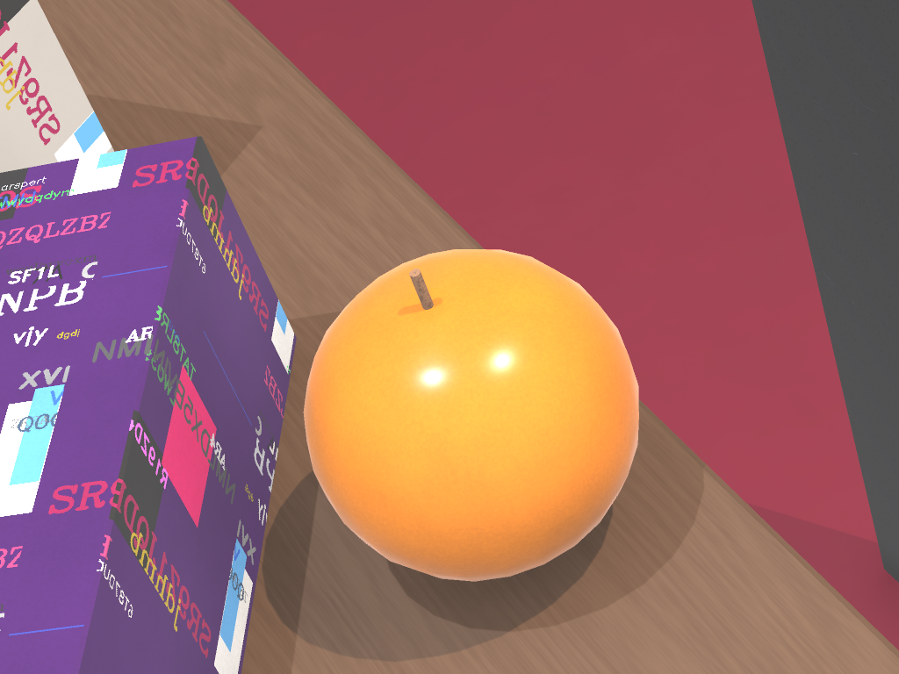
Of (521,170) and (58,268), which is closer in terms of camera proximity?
(58,268)

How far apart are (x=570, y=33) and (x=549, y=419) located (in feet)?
4.75

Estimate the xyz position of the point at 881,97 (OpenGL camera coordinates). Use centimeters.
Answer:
(20.1, 11.1, -101.7)

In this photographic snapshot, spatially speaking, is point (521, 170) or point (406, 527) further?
point (521, 170)

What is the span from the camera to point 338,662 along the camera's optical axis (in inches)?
19.97

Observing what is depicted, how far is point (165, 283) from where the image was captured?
1.654ft

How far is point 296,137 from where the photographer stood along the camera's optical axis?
655 millimetres

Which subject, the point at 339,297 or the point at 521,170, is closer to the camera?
the point at 339,297

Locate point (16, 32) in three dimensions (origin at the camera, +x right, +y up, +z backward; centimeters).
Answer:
(-11.7, 8.2, -58.9)

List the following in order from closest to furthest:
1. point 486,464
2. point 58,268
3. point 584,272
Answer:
point 486,464, point 58,268, point 584,272

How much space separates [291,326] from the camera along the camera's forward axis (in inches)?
23.43

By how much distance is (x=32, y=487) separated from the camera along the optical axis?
0.47 m

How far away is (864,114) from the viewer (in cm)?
104.3

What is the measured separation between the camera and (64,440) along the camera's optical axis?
1.558 feet

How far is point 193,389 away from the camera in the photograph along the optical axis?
1.673ft

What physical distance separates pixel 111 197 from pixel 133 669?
13.1 centimetres

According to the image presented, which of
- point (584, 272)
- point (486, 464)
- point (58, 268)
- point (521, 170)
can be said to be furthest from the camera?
point (521, 170)

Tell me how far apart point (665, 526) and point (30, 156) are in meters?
0.21

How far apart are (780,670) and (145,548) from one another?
13.9cm

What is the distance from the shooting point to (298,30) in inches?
78.97

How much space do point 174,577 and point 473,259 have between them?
0.318ft

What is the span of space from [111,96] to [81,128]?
84 mm

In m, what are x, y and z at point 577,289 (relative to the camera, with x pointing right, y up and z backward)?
(0.029, 0.011, -0.492)
